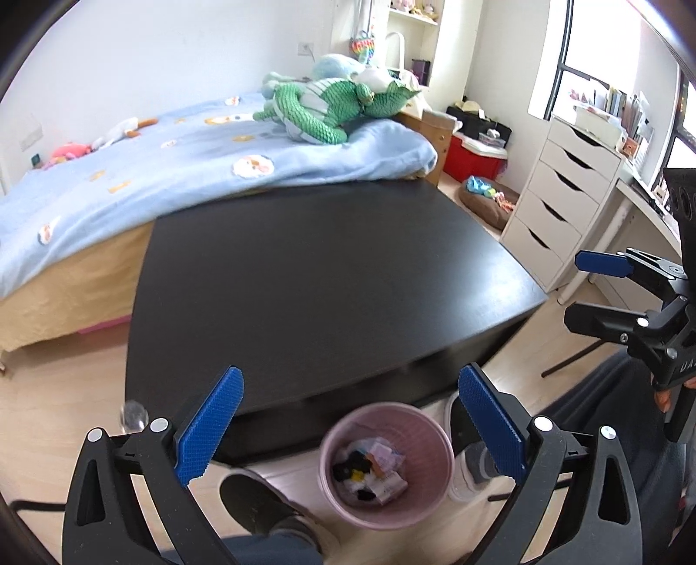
depth at point (x=496, y=116) - 133cm
sensor-to-point (x=457, y=236) distance - 43cm
nearer of point (x=267, y=442) and point (x=284, y=181) - point (x=267, y=442)
range to point (x=313, y=373) - 24cm
estimated depth of point (x=384, y=492) - 42cm
distance from camera to point (x=543, y=239) - 90cm
3D distance between point (x=496, y=116) and point (x=313, y=373) - 198cm
range point (x=543, y=239) to point (x=284, y=181) - 103cm
